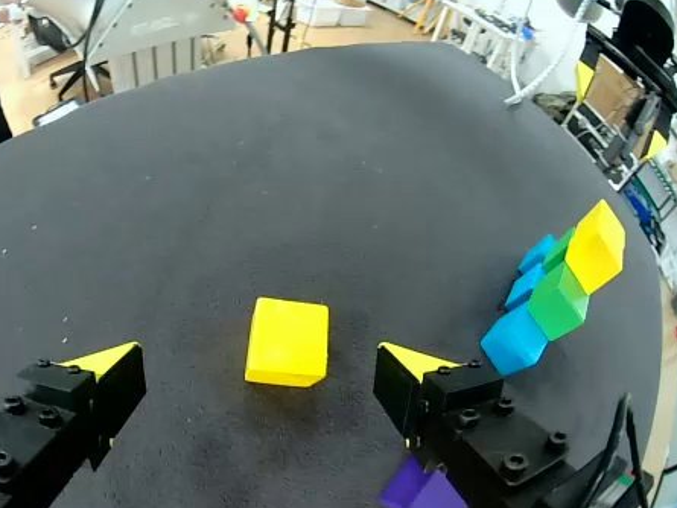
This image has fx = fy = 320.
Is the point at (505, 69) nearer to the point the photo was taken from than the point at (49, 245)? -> no
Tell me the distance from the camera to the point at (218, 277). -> ~15.7 centimeters
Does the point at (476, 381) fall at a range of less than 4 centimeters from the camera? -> no
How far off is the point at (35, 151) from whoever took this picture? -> ~15.3 centimeters
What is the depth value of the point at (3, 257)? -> ~11.1 centimeters
